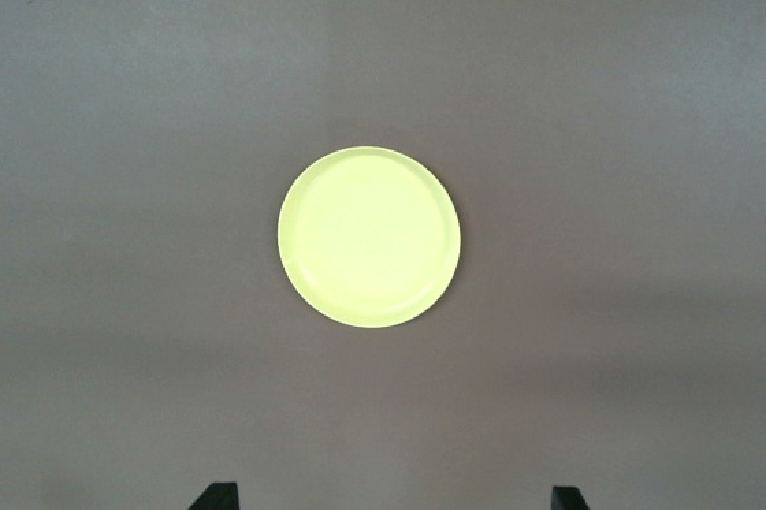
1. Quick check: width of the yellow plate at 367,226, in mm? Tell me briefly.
To fit around the yellow plate at 367,226, the fingers should spread 186 mm.
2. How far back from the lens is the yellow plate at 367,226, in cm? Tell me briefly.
The estimated depth of the yellow plate at 367,226 from the camera is 54.7 cm.
